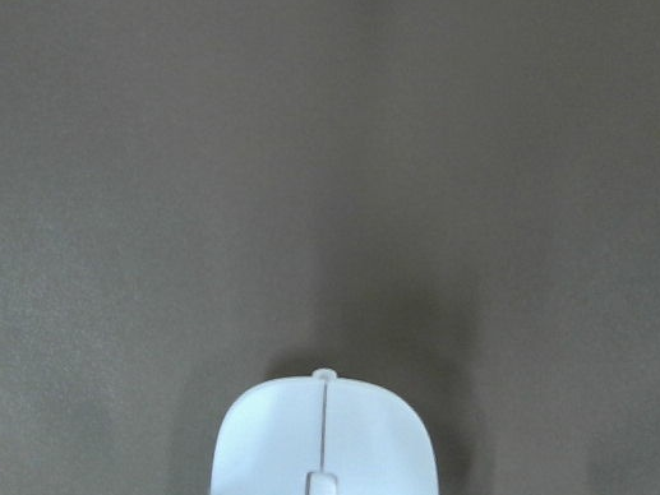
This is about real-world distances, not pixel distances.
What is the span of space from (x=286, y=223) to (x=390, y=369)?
0.048m

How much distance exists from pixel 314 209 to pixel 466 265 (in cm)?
4.1

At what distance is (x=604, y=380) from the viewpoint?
0.510 feet

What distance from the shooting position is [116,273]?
0.518 ft

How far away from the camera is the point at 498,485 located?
166 millimetres

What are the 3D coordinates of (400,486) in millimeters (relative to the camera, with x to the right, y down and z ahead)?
(16, 56, 140)

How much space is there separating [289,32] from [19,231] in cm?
8.9

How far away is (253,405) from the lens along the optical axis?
145mm

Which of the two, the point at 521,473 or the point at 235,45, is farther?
the point at 521,473

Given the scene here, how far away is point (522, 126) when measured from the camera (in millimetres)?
140

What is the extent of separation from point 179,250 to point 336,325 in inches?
1.81

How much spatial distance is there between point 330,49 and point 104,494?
14.5 cm

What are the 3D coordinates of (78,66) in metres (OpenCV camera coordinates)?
(-0.062, -0.045, 0.144)

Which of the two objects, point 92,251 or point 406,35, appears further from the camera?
point 92,251

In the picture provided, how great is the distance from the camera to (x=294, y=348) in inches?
6.29

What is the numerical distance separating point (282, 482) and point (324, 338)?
3.7cm

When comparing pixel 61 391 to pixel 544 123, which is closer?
pixel 544 123

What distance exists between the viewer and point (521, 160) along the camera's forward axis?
0.467ft

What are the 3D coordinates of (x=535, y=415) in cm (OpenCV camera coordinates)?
(5.4, 4.4, 15.9)

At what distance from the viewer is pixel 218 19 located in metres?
0.139

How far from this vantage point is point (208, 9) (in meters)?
0.138
